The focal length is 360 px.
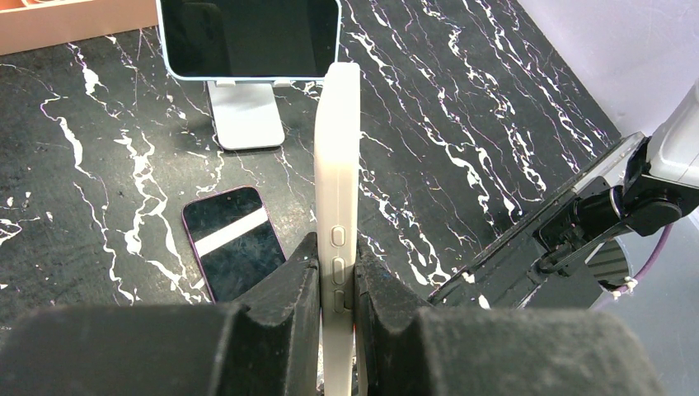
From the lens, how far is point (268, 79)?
322 mm

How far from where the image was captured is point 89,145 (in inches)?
12.09

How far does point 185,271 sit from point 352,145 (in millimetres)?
258

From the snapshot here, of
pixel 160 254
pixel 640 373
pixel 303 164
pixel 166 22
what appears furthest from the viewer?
pixel 303 164

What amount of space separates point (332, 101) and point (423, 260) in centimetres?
31.7

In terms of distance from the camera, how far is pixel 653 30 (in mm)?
567

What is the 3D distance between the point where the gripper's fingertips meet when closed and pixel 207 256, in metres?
0.194

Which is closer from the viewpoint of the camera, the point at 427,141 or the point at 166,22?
the point at 166,22

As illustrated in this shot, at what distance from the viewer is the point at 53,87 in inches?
12.36

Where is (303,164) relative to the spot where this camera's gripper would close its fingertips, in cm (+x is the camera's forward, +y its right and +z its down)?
(22.8, -3.9, -5.7)

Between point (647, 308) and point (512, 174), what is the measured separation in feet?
0.878

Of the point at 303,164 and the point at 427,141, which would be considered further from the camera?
the point at 427,141

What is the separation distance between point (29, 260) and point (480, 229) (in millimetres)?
437

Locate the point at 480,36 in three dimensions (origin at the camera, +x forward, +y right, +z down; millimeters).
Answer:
(582, 226, -271)

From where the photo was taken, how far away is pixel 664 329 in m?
0.489

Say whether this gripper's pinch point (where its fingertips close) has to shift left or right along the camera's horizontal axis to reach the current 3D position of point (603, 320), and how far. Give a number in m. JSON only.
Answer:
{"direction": "right", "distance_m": 0.027}

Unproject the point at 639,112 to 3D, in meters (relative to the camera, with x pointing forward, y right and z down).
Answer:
(0.628, 0.529, -0.158)

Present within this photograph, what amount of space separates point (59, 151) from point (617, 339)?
1.241 feet

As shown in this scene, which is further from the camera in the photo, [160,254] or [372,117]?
[372,117]

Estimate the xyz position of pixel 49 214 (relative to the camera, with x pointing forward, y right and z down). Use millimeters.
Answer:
(278, -233, 11)

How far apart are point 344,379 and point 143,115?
0.316 metres

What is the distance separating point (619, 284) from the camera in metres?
0.488

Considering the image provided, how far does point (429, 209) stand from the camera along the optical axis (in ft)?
1.365

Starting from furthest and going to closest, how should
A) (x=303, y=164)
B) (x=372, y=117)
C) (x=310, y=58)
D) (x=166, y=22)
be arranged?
1. (x=372, y=117)
2. (x=303, y=164)
3. (x=310, y=58)
4. (x=166, y=22)

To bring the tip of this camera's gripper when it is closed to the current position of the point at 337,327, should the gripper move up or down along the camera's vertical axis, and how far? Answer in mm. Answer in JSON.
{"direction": "down", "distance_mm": 23}

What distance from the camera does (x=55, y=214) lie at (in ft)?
0.919

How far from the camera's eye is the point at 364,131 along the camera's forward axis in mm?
423
